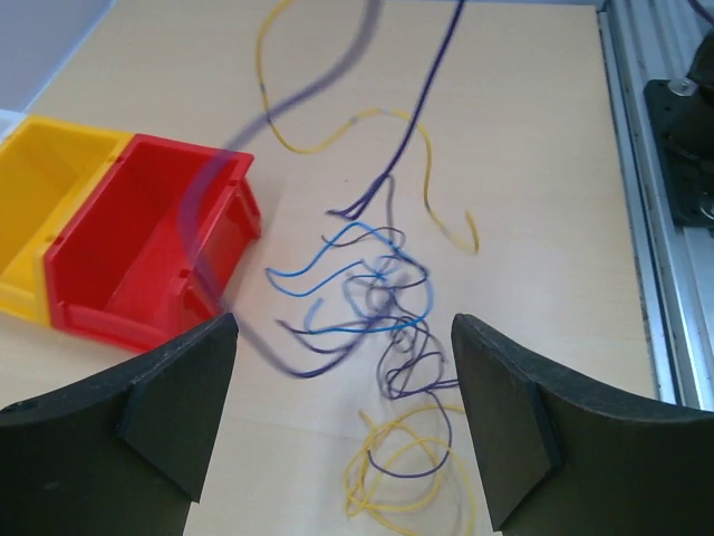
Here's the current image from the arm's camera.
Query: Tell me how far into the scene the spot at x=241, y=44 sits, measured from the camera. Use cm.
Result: Approximately 59.0 centimetres.
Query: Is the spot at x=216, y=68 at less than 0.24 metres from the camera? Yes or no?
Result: No.
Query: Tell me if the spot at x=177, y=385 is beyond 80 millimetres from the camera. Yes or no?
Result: Yes.
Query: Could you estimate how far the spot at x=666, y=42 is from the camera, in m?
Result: That's 0.511 metres.
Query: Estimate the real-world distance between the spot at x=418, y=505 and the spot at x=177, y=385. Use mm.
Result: That's roughly 255 millimetres.
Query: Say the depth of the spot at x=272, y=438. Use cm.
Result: Its depth is about 33.1 centimetres.
